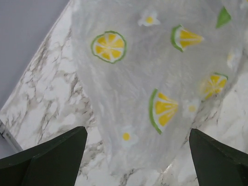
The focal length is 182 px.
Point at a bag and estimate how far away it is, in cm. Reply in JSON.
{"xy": [146, 81], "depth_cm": 29.2}
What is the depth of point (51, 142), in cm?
10.6
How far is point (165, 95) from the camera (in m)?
0.281
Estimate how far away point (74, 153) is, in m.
0.126
